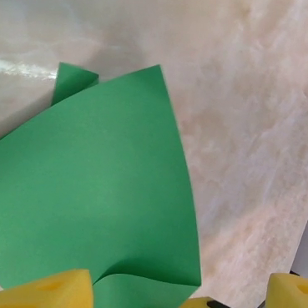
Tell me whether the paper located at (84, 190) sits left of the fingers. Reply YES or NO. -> YES
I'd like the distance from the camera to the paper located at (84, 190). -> about 146 millimetres
